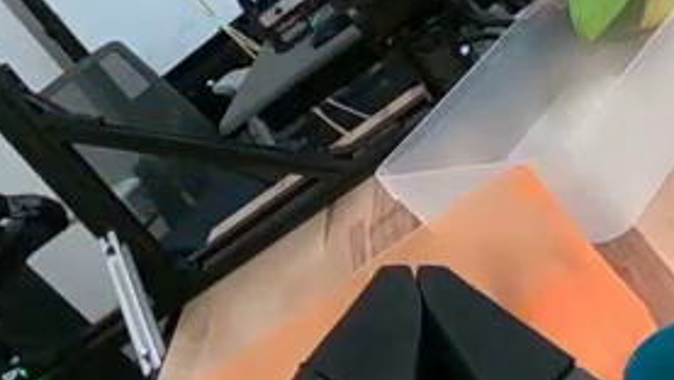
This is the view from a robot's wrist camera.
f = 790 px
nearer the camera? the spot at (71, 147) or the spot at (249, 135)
spot at (71, 147)
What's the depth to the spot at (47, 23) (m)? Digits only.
3.591
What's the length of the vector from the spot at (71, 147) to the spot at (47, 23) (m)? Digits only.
3.071
